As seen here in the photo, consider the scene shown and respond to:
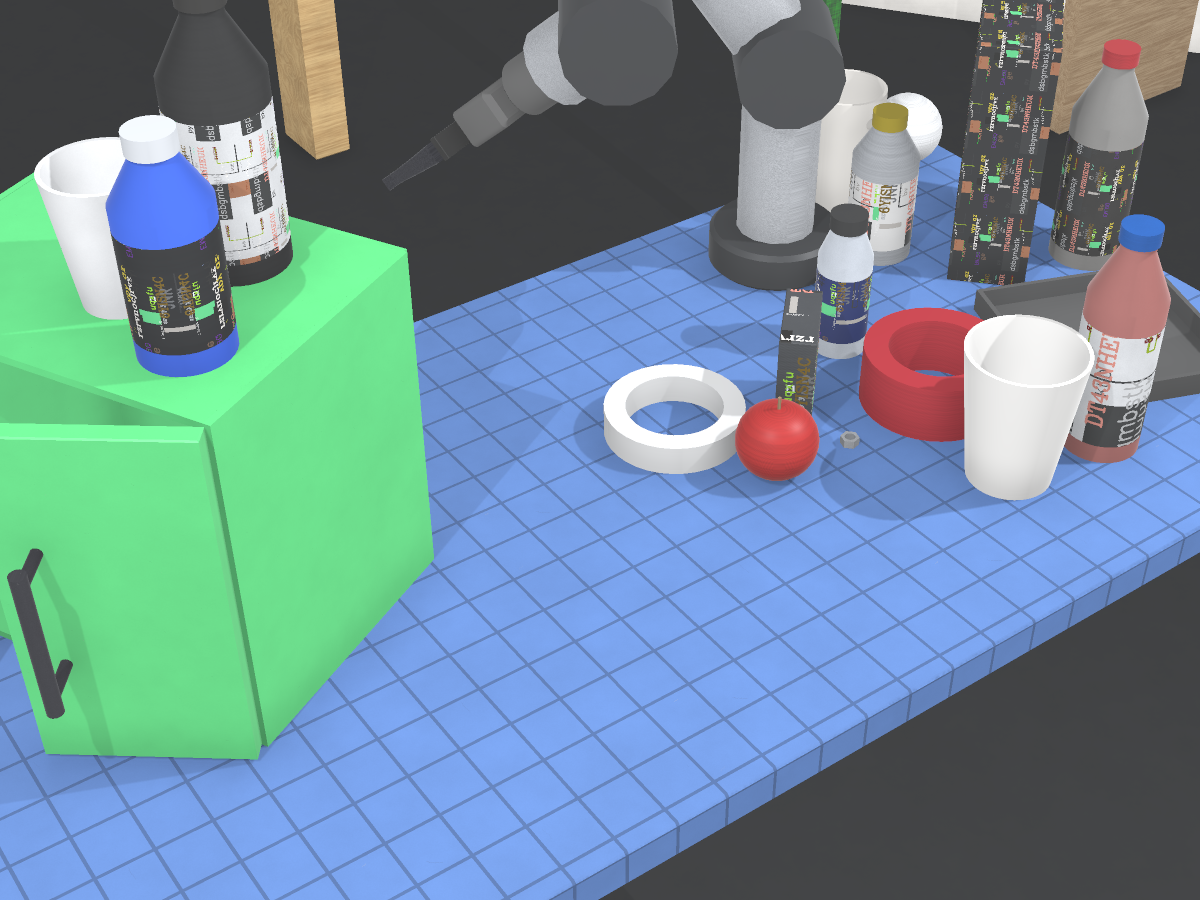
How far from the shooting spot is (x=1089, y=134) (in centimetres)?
148.3

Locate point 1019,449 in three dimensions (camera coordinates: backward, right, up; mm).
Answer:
(-1272, 301, 0)

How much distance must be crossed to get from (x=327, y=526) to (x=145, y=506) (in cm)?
15.2

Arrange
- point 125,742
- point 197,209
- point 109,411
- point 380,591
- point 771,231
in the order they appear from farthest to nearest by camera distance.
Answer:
point 771,231 → point 109,411 → point 380,591 → point 125,742 → point 197,209

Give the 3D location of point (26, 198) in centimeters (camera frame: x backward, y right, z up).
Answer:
(-116.3, -37.6, 16.5)

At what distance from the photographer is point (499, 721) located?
1139 millimetres

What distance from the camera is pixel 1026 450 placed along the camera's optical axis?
1.273m

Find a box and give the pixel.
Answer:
[1005, 139]

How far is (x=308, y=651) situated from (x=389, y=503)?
0.371 feet

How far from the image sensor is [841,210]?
139.8 cm

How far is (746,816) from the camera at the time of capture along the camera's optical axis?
2258 mm

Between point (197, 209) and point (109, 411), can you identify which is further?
point (109, 411)

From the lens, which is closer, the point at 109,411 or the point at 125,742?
the point at 125,742

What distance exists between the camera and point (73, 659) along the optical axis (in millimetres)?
1063

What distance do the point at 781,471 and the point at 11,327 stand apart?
552mm

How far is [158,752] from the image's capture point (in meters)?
1.111

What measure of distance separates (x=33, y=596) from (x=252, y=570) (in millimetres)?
126

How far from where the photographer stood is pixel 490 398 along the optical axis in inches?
55.70
